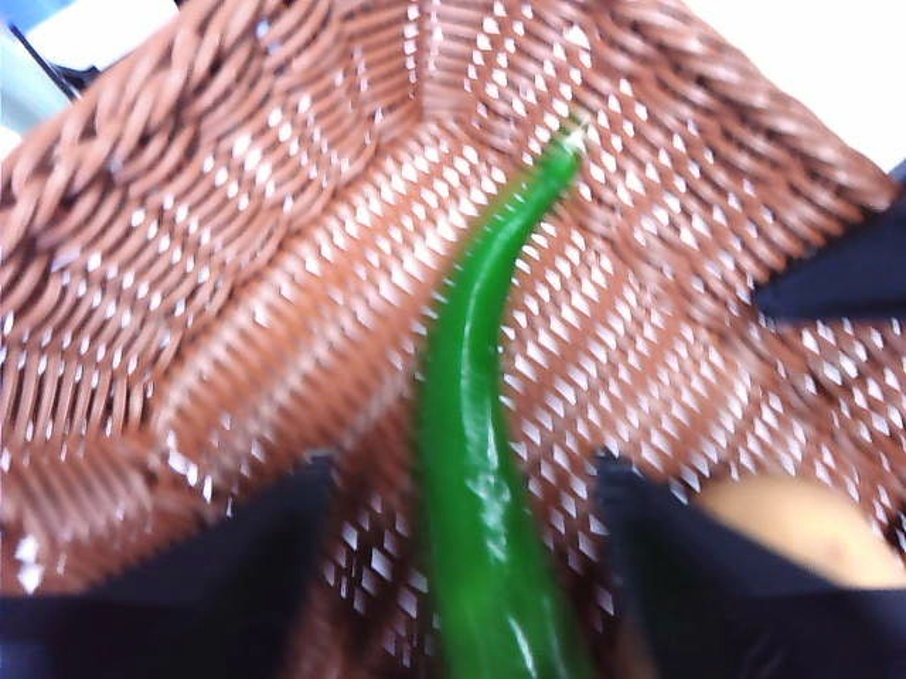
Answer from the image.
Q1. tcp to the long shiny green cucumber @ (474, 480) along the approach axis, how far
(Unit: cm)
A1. ~0.7 cm.

